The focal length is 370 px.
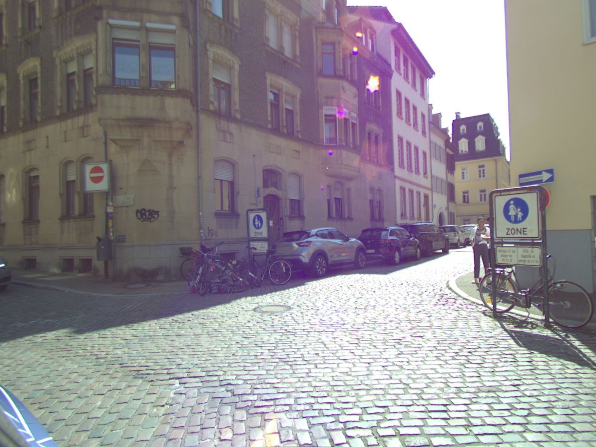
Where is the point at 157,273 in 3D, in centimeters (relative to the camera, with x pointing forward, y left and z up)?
(1113, 415, -145)

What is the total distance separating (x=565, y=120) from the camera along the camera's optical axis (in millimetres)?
7799

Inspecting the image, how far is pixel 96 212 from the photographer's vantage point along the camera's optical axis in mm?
11956

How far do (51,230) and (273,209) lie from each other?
321 inches

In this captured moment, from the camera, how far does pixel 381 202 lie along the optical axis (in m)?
23.6

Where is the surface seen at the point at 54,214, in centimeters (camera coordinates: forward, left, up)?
(1320, 845, 32)

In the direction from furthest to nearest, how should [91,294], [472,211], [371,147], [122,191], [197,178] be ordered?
[472,211] → [371,147] → [197,178] → [122,191] → [91,294]

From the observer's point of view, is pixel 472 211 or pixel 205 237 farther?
pixel 472 211

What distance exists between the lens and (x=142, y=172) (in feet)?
36.6

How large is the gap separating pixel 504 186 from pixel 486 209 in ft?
13.2

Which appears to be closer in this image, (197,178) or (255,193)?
(197,178)

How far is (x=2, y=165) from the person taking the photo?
49.2 feet

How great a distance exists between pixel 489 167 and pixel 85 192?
43.2 meters

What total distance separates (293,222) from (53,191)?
892 centimetres

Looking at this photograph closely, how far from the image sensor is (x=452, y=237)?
78.6 feet

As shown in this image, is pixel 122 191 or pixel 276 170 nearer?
pixel 122 191

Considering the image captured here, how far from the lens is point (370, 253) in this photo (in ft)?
47.7

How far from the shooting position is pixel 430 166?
33094 millimetres

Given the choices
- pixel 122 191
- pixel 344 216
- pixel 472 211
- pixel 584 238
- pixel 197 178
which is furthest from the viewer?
pixel 472 211

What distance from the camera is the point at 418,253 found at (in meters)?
16.6

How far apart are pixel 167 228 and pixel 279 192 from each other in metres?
5.61

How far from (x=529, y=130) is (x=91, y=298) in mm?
11101

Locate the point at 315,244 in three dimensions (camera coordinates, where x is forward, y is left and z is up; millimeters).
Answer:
(11508, -565, -622)
